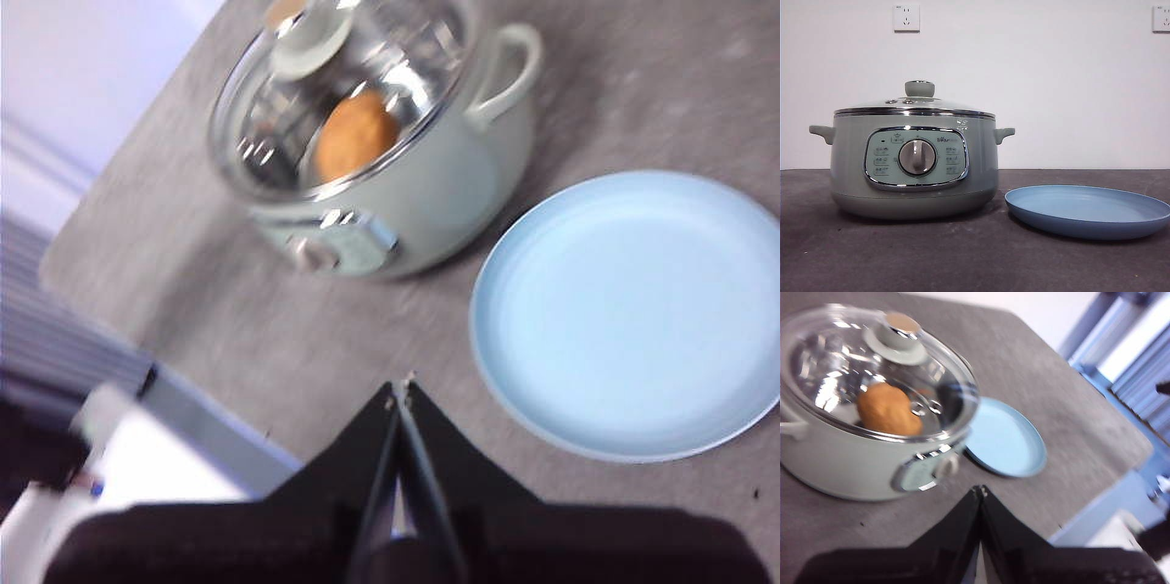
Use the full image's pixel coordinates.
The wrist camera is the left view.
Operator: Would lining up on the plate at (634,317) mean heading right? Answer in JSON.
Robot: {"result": true}
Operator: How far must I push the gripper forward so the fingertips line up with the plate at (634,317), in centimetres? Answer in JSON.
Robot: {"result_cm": 21.9}
